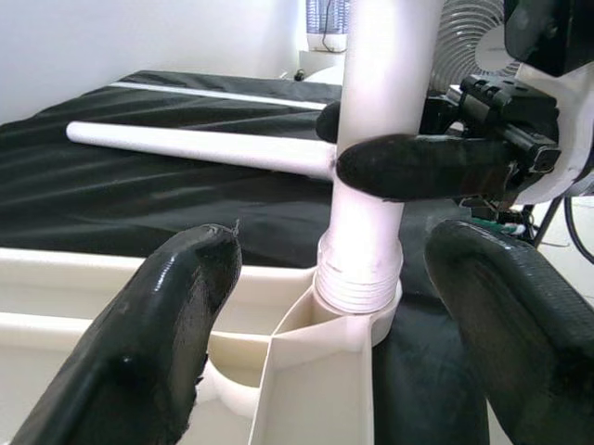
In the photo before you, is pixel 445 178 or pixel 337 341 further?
pixel 337 341

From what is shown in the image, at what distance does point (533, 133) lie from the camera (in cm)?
15.2

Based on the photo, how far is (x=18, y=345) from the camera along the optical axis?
22.7 cm

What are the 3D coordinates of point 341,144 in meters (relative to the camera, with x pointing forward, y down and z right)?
(0.168, -0.035, 0.018)

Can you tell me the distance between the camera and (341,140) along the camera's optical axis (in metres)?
0.167

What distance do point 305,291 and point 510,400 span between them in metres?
0.184

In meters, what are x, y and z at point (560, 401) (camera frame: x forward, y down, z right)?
(0.059, 0.028, 0.041)

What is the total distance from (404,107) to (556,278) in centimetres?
10.4

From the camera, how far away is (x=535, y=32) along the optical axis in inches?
6.23

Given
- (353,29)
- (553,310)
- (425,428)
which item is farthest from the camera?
(425,428)

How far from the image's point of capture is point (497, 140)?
0.157 m

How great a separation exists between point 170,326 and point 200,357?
0.016 m

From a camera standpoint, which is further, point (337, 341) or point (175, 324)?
point (337, 341)

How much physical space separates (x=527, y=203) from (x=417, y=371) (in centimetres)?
12.0

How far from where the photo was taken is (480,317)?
77 millimetres

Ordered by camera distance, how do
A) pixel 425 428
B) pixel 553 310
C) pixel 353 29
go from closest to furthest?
pixel 553 310 < pixel 353 29 < pixel 425 428

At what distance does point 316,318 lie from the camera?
23.9 cm

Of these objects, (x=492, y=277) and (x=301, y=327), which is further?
(x=301, y=327)

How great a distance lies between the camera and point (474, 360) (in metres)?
0.079

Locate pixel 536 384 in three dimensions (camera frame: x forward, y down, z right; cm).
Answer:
(6.3, 2.7, 3.9)

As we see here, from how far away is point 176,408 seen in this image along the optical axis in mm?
64

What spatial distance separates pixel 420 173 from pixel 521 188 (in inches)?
2.05
